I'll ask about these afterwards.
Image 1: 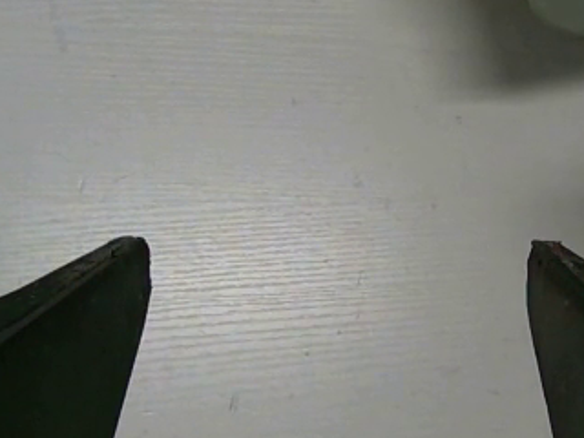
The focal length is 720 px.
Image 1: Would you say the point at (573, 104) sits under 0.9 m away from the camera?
yep
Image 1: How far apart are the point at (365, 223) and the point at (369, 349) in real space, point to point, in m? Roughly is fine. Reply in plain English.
It comes to 0.06 m.
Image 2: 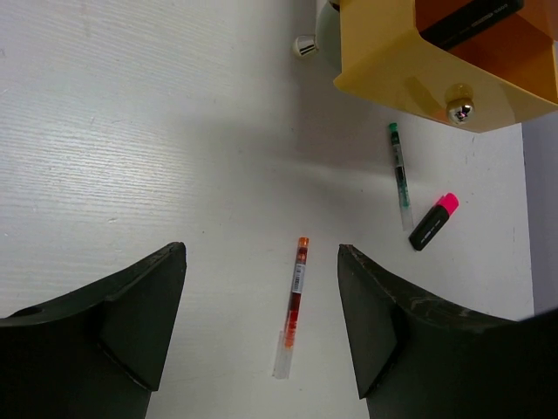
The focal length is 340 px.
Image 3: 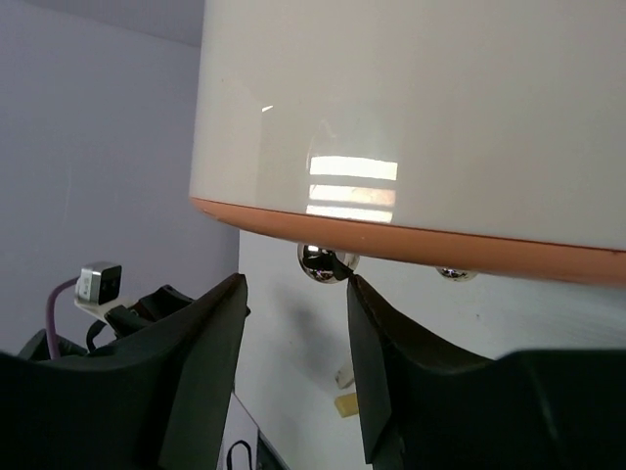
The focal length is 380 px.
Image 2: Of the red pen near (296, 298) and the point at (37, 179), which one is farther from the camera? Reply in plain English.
I'd go with the red pen near (296, 298).
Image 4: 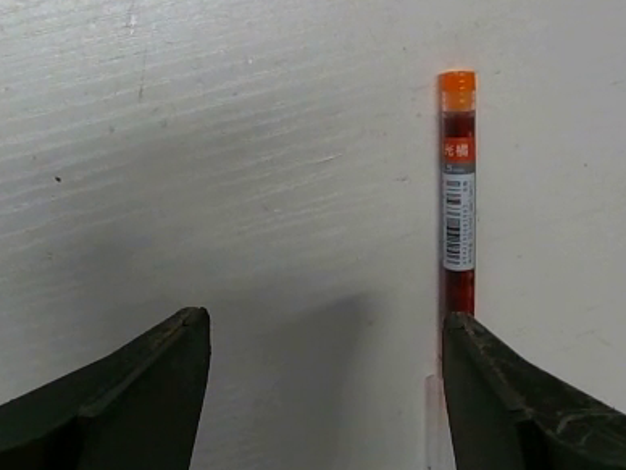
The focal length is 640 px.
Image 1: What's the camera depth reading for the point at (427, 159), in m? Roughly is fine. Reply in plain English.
0.37 m.
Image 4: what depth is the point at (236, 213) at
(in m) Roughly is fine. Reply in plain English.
Depth: 0.18 m.
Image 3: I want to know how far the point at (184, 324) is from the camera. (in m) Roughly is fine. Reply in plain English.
0.09 m, roughly.
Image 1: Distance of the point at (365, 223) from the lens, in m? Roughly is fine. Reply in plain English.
Approximately 0.36 m.
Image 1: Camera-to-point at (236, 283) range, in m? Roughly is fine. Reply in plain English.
Around 0.34 m.
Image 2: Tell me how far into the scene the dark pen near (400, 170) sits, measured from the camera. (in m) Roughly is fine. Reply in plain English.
Estimated at 0.45 m.
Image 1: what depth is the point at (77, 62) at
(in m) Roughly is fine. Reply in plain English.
I'd estimate 0.36 m.
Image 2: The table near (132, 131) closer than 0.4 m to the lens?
yep
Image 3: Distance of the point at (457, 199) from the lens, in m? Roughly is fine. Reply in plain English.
Roughly 0.06 m from the viewpoint.
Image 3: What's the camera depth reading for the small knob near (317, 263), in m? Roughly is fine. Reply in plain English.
Somewhere near 0.14 m.
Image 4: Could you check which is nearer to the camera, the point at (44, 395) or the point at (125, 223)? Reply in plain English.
The point at (44, 395) is closer.
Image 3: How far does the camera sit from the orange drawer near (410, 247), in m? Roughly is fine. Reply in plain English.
The orange drawer near (410, 247) sits about 0.07 m away.
